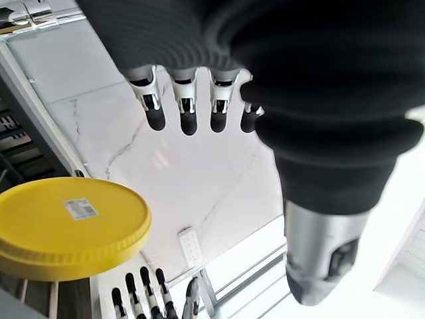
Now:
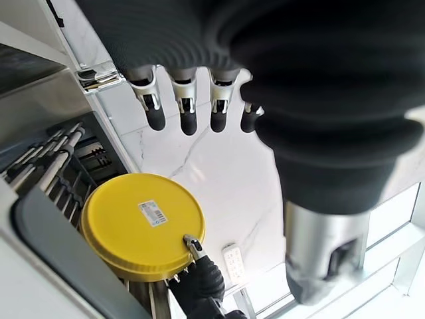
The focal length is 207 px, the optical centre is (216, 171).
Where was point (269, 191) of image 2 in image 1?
[226, 173]
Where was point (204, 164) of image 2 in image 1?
[156, 143]
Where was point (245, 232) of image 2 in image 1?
[202, 215]
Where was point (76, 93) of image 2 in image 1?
out of view
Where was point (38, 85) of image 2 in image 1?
out of view
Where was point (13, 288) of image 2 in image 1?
out of view
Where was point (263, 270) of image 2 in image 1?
[220, 251]
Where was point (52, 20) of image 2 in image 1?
out of view
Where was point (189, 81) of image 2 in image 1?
on the gripper
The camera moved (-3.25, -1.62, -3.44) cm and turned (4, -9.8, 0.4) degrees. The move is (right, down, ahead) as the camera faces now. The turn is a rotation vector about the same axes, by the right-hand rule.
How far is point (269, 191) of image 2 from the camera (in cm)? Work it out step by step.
Match in image 1: (226, 173)
Lens distortion: small
Corrected for the turn = (226, 173) rotated by (-4, 9.8, -0.4) degrees = (262, 188)
Shift in x = 262 - 269 = -7 px, too small to triangulate
Estimated depth ~ 84.6 cm
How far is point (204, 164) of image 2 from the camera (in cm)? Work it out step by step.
Match in image 1: (156, 143)
Lens distortion: small
Corrected for the turn = (156, 143) rotated by (-4, 9.8, -0.4) degrees = (193, 159)
Shift in x = 193 - 204 = -11 px
Pixels from centre = 193 - 216 = -23 px
Depth = (focal length * move right - pixels from centre * move ahead) / shift = (207 * (-3.25) - (-23) * (-3.44)) / (-11) = (-672.75 - 79.12) / (-11) = -751.87 / (-11) = 68.4 cm
